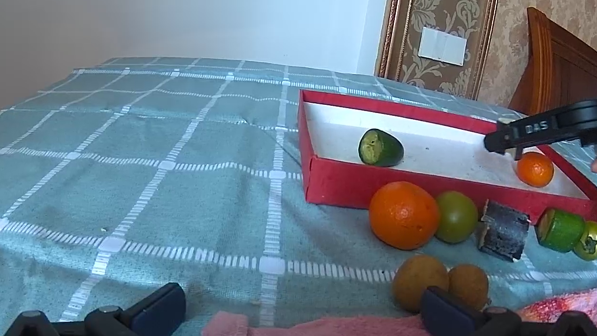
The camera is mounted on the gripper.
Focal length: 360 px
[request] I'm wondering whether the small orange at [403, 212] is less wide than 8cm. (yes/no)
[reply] yes
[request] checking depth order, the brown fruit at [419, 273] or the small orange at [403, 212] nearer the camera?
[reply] the brown fruit
